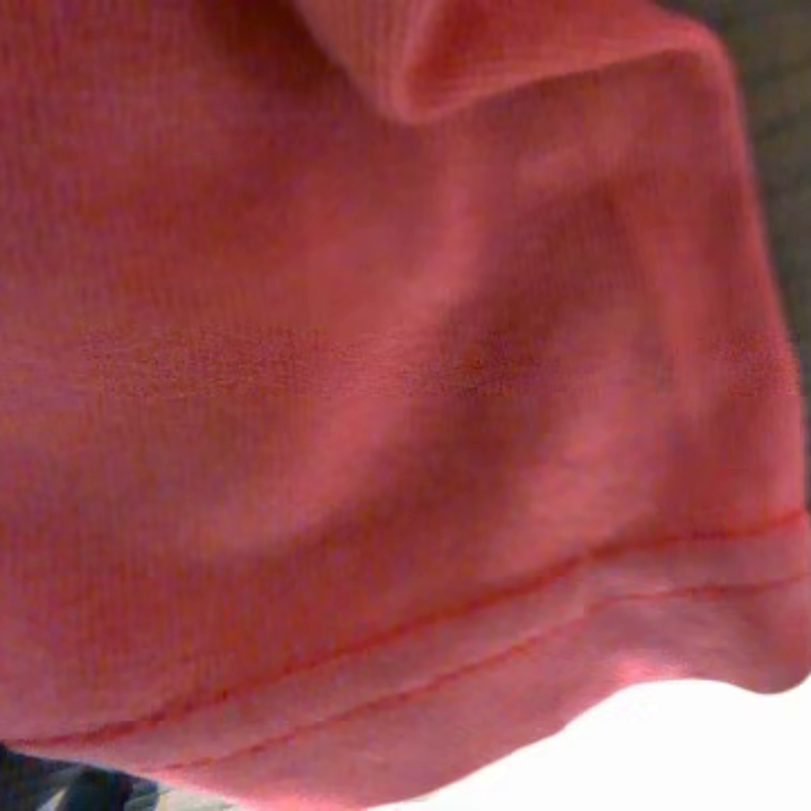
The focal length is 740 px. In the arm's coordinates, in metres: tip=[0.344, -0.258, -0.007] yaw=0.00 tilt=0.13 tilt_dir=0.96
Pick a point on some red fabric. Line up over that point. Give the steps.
Red fabric: at (298, 408)
Where the gripper would land: (509, 664)
Gap right in the picture ≈ -0.021 m
Gap up in the picture ≈ 0.039 m
Picture right, in the arm's axes = (cos(yaw), sin(yaw)) = (cos(0.00), sin(0.00)) = (1.000, 0.000)
Picture up, in the arm's axes = (-sin(yaw), cos(yaw)) = (0.000, 1.000)
Move = gap right × picture right + gap up × picture up = -0.021 × (1.000, 0.000) + 0.039 × (0.000, 1.000) = (-0.021, 0.039) m
Goal = tip + move = (0.344, -0.258) + (-0.021, 0.039) = (0.323, -0.219) m
Length of the move = √((-0.021)² + 0.039²) = 0.044 m
Lined up before moving (within 0.02 m)? 0.044 ≥ 0.02, so no
